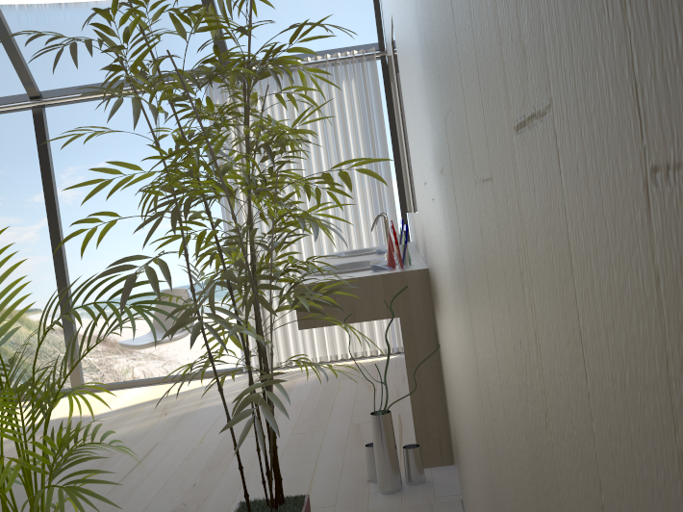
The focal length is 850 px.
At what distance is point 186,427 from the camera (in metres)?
4.59

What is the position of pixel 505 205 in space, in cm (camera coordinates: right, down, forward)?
(16, -5, 84)

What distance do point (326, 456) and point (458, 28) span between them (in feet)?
9.47

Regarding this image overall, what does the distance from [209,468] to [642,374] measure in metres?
3.52

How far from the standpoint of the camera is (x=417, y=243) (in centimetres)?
449

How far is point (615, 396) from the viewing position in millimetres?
486

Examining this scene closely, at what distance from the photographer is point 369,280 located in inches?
130

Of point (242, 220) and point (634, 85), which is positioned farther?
point (242, 220)

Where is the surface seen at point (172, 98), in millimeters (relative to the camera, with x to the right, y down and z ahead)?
(-414, -386, 2080)

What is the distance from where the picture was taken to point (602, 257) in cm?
47

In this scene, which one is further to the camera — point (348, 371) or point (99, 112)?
point (99, 112)

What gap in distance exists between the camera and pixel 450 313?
6.89ft

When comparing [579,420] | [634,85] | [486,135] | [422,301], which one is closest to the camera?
[634,85]

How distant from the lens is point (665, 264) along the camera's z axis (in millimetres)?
362

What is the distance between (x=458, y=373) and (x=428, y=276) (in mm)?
1197

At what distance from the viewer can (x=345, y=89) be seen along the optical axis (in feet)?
19.0

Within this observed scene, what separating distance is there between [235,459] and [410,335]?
1.09 meters

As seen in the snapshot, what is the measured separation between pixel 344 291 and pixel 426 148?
1.21 m

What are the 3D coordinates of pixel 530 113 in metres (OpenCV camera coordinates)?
(0.14, -0.11, 0.63)

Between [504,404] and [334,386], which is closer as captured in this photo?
[504,404]

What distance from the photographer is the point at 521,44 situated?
63cm

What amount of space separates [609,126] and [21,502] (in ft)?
12.1

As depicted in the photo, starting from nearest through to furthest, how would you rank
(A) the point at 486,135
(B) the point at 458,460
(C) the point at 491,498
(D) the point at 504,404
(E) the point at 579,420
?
1. (E) the point at 579,420
2. (A) the point at 486,135
3. (D) the point at 504,404
4. (C) the point at 491,498
5. (B) the point at 458,460
